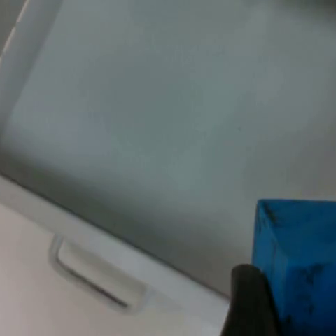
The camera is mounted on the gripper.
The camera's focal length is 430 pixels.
* **Distance (point [103, 192], the drawer floor @ [176, 126]):** 0.068 m
* **distance from point [192, 121] to point [320, 323]:** 0.221 m
* **true distance point [180, 106] to point [284, 95]:** 0.072 m
* **camera depth of the drawer floor @ [176, 126]:** 0.298 m
* **distance from camera to point [284, 95]:** 0.289 m
* **point [288, 182] → point [301, 19] length:** 0.106 m
